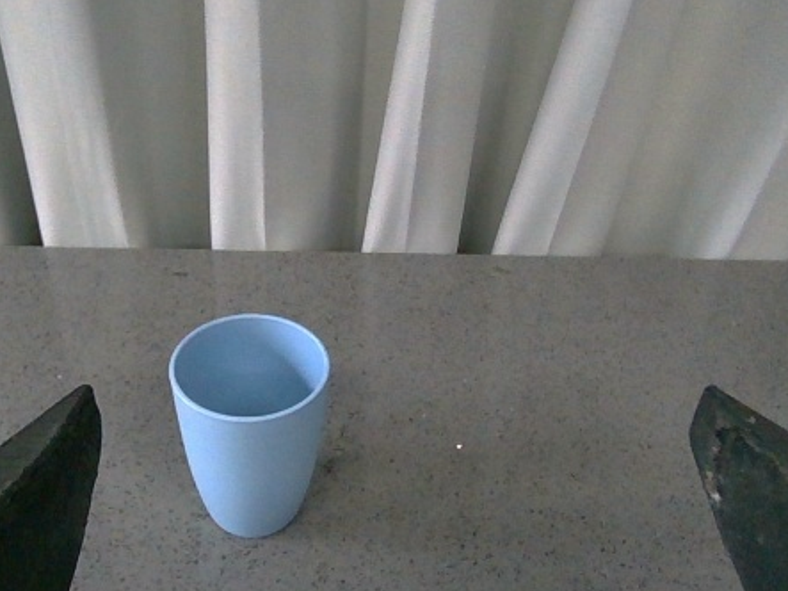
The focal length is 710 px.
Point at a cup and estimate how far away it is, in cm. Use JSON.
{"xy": [251, 431], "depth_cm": 31.7}
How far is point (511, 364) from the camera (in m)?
0.52
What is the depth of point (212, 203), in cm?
60.9
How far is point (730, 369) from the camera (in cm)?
52.1
